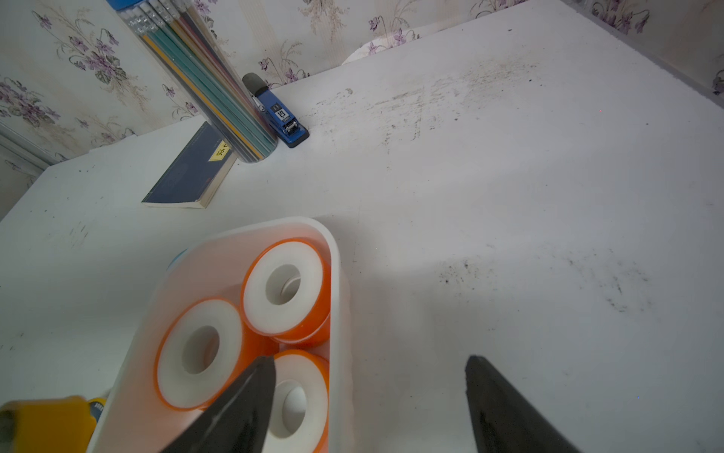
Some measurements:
Q1. For the orange-rimmed roll located at (x=287, y=280) and the dark blue book located at (x=187, y=186) to be equally far from the camera by moving only the orange-rimmed roll located at (x=287, y=280), should the orange-rimmed roll located at (x=287, y=280) go toward the camera or away from the camera?
A1. Away from the camera.

Q2. Which way should the dark blue book located at (x=187, y=186) slide to reach the nearer side edge of the photo, right or left?
A2. Left.

